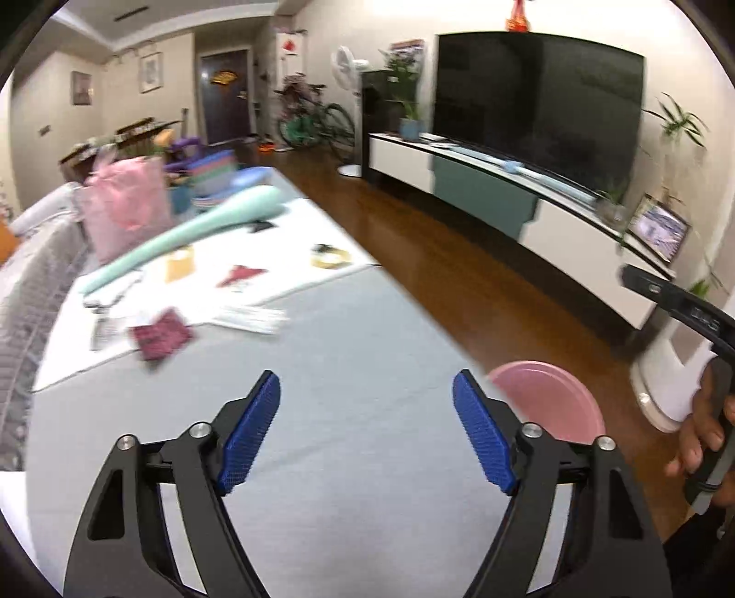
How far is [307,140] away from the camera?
301.9cm

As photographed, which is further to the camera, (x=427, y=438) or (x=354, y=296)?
(x=354, y=296)

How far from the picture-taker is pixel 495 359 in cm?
79.0

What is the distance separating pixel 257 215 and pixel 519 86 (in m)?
1.17

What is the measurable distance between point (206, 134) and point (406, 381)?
6043 mm

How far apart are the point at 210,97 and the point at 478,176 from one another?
221.91 inches

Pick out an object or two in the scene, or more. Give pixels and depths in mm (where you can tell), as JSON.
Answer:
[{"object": "dark red wrapper", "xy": [161, 336], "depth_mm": 262}, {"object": "yellow-black wrapper", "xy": [331, 258], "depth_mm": 414}, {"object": "grey table cloth", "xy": [349, 350], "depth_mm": 281}, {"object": "pink bag", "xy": [124, 207]}, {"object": "bin", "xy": [551, 396], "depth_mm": 429}, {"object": "red scrap", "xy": [239, 276], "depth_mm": 374}]

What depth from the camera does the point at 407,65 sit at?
135.7cm

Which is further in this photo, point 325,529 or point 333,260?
point 333,260

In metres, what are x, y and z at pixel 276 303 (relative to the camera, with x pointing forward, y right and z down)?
(0.333, -0.111, 0.005)

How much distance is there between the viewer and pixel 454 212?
149.0 cm

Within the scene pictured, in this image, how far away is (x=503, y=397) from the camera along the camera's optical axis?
23.9 centimetres

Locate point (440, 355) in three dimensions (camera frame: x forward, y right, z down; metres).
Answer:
(0.278, 0.074, 0.057)

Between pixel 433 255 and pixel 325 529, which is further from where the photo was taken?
pixel 433 255

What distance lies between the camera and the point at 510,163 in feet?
3.20

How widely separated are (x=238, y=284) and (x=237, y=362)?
0.14 metres

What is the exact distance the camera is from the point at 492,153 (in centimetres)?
111.7

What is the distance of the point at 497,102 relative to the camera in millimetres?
949
